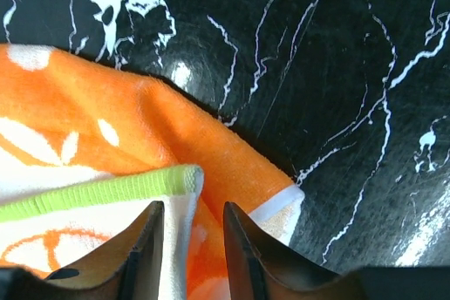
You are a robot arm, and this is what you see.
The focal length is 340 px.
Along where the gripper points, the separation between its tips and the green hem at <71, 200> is 1.2in.
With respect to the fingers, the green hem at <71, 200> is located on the left.
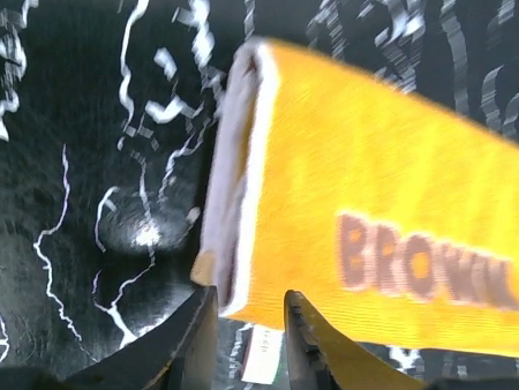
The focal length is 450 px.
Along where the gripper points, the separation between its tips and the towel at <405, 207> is 3.2in.
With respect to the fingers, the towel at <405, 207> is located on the right.
